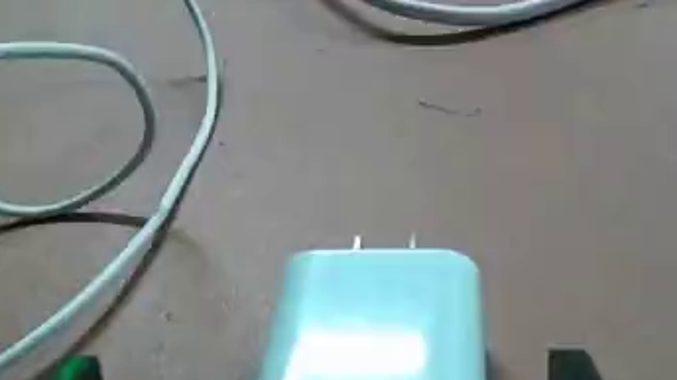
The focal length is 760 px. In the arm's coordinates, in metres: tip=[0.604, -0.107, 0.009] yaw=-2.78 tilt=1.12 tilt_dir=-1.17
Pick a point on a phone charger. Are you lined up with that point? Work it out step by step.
Phone charger: at (372, 377)
Where the gripper would land if lowered vertically: (332, 360)
Error right in the image ≈ 0.010 m
Error up in the image ≈ -0.018 m
Image right, in the arm's axes = (cos(yaw), sin(yaw)) = (cos(-2.78), sin(-2.78)) = (-0.935, -0.354)
Image up, in the arm's axes = (-sin(yaw), cos(yaw)) = (0.354, -0.935)
Move = error right × image right + error up × image up = 0.010 × (-0.935, -0.354) + (-0.018) × (0.354, -0.935) = (-0.016, 0.013) m
Goal = tip + move = (0.604, -0.107) + (-0.016, 0.013) = (0.588, -0.094) m
Distance to move = √((-0.016)² + 0.013²) = 0.021 m
Lined up (within 0.02 m)? 0.021 ≥ 0.02, so no
